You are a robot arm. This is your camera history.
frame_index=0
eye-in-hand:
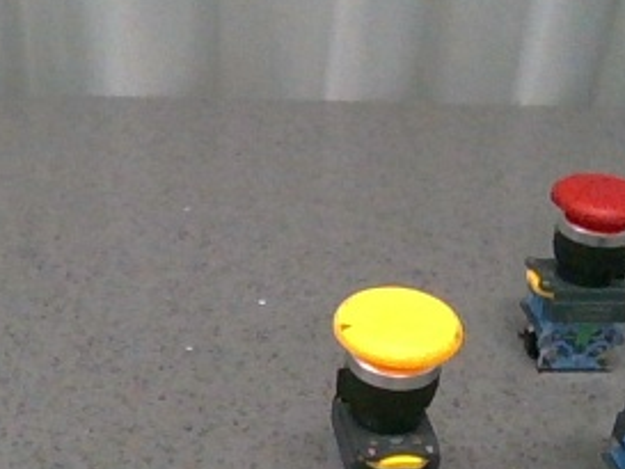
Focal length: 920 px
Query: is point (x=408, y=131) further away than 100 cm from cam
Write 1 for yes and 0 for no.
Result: 0
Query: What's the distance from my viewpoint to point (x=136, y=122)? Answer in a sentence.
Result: Point (x=136, y=122) lies at roughly 63.8 cm from the camera.
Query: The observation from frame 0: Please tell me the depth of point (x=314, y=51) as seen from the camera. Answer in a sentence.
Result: The depth at point (x=314, y=51) is 67.8 cm.
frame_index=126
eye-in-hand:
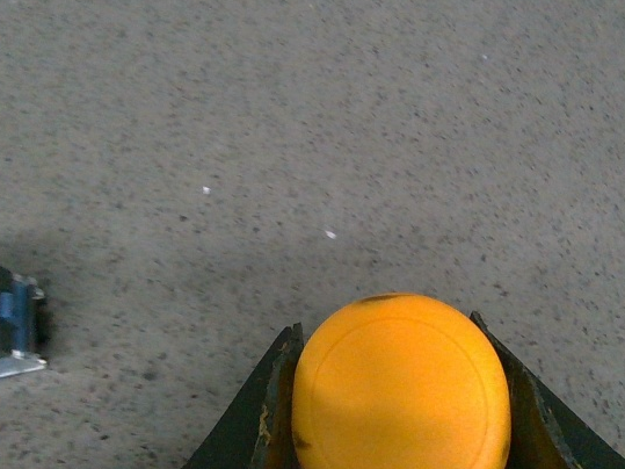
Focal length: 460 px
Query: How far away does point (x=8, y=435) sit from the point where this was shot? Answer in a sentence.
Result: The z-distance from the camera to point (x=8, y=435) is 15.7 cm.
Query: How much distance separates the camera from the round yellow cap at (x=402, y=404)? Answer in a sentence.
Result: The depth of the round yellow cap at (x=402, y=404) is 7.3 cm.
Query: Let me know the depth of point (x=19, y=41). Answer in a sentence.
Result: From where the picture was taken, point (x=19, y=41) is about 23.7 cm away.
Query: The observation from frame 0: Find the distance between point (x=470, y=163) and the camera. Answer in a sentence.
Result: Point (x=470, y=163) lies at roughly 60.0 cm from the camera.
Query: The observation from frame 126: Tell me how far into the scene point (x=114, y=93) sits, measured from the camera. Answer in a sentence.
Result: Point (x=114, y=93) sits 22.6 cm from the camera.
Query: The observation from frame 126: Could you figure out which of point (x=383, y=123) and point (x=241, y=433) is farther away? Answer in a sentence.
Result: Between point (x=383, y=123) and point (x=241, y=433), the greater distance from the camera belongs to point (x=383, y=123).
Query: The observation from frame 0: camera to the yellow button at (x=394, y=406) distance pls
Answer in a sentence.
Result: The estimated depth of the yellow button at (x=394, y=406) from the camera is 27.7 cm.
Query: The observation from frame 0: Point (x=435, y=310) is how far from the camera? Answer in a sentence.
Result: The camera sees point (x=435, y=310) at a depth of 28.7 cm.
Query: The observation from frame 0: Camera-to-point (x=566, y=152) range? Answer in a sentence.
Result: The depth at point (x=566, y=152) is 63.1 cm.
